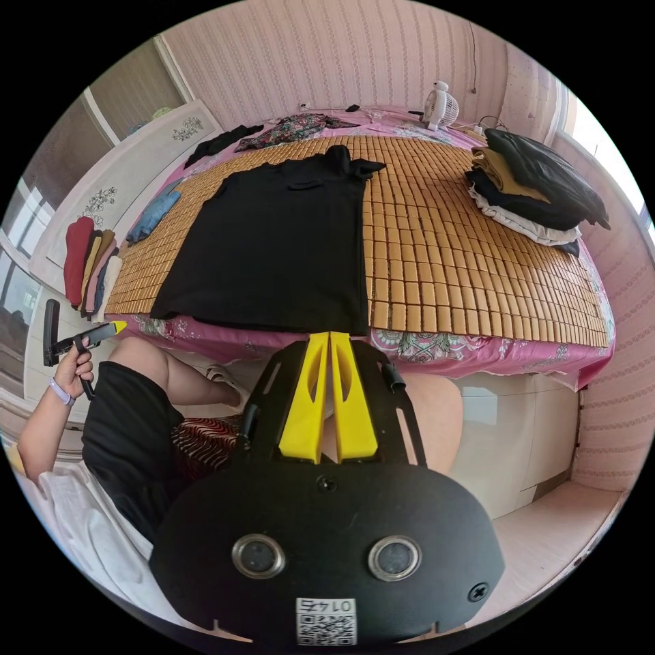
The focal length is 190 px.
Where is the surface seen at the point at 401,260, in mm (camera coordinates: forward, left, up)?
(277, -116, 114)

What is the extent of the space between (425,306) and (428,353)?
69 millimetres

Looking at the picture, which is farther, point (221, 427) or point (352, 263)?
point (221, 427)

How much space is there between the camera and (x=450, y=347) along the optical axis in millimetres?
246

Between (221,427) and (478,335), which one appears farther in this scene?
(221,427)

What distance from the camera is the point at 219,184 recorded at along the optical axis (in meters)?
0.49

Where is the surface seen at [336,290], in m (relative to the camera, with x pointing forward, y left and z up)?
(0.267, -0.011, 0.061)

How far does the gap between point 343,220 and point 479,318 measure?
28.1 cm

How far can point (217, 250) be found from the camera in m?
0.34

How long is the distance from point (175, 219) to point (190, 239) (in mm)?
282

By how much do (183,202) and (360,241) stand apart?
0.77 m

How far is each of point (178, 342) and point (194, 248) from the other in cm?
22.9

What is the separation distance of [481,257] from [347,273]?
248 mm

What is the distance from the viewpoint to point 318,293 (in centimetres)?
27.2

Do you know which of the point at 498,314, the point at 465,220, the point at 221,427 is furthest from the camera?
the point at 221,427

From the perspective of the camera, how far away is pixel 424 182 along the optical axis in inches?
13.64

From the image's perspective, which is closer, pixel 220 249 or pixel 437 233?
pixel 437 233

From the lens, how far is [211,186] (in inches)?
19.80

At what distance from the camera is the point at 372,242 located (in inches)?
11.57

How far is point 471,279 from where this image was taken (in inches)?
9.87

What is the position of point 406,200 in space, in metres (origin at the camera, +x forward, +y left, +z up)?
(0.320, -0.163, 0.273)

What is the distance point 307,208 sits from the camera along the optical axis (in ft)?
1.13

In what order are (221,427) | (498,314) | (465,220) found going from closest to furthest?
(498,314)
(465,220)
(221,427)
